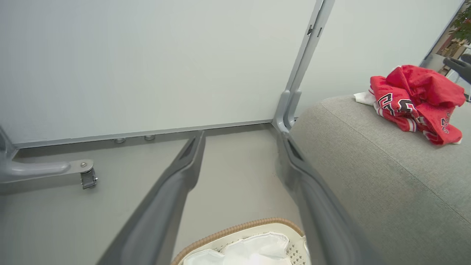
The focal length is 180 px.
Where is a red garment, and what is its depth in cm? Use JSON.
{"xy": [417, 96], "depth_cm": 42.4}
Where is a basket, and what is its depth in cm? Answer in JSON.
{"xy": [280, 225], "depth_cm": 43.7}
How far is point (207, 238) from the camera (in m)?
0.372
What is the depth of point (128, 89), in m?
0.569
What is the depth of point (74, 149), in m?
0.664
